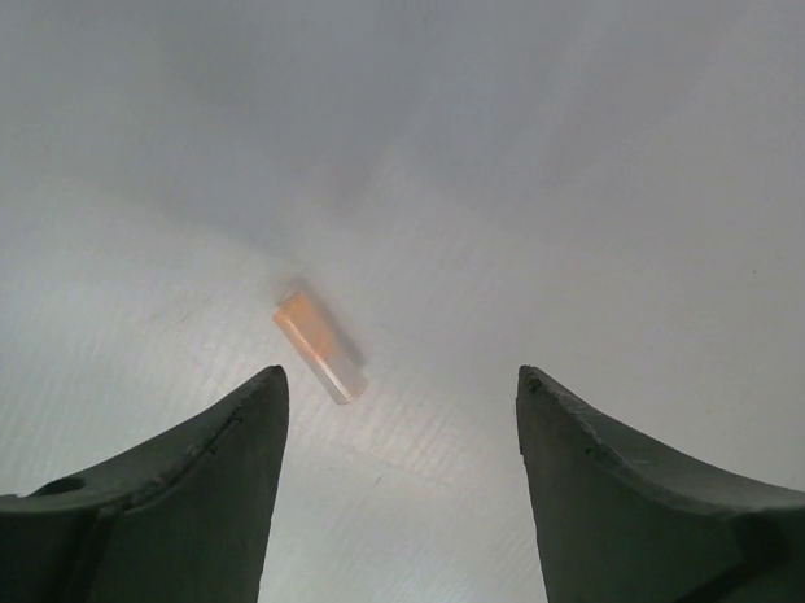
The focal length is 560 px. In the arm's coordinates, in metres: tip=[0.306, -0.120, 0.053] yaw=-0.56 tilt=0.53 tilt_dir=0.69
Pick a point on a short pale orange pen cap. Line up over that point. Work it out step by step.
Short pale orange pen cap: at (319, 348)
Spot straight below the gripper: (377, 314)
Offset right in the image ≈ -0.020 m
Offset up in the image ≈ -0.011 m
Image right, in the arm's axes = (cos(yaw), sin(yaw)) = (cos(-0.56), sin(-0.56)) = (0.847, -0.531)
Image up, in the arm's axes = (-sin(yaw), cos(yaw)) = (0.531, 0.847)
Move = offset right × image right + offset up × image up = -0.020 × (0.847, -0.531) + (-0.011) × (0.531, 0.847) = (-0.023, 0.001) m
Target = tip + move = (0.306, -0.120) + (-0.023, 0.001) = (0.283, -0.119) m
Distance to move = √((-0.023)² + 0.001²) = 0.023 m
Already lined up (within 0.02 m)? 0.023 ≥ 0.02, so no
